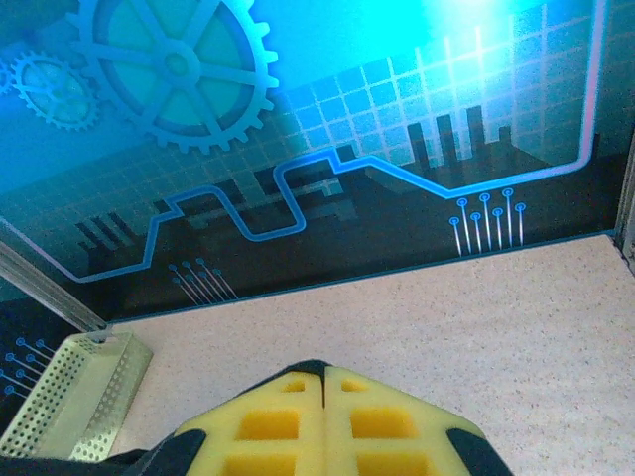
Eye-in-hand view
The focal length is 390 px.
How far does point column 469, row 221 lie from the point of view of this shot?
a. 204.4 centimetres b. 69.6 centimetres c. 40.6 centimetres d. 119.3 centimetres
b.
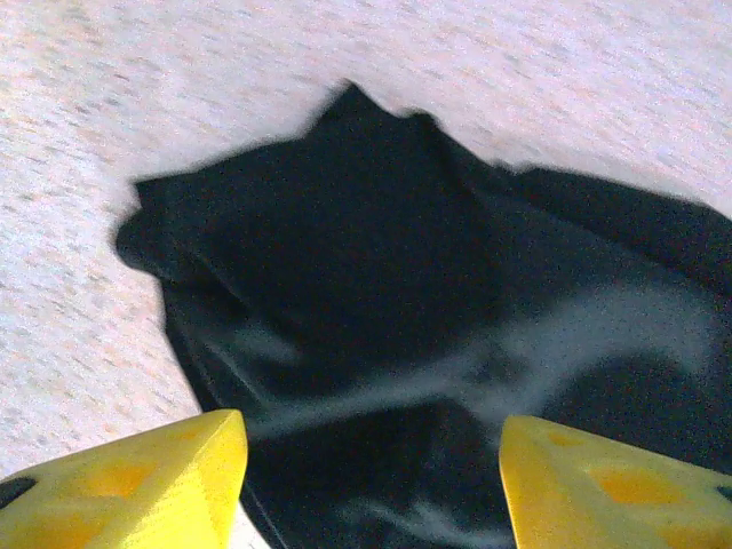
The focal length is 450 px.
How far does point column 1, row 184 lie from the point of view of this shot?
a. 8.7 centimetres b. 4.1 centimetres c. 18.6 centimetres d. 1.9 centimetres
c.
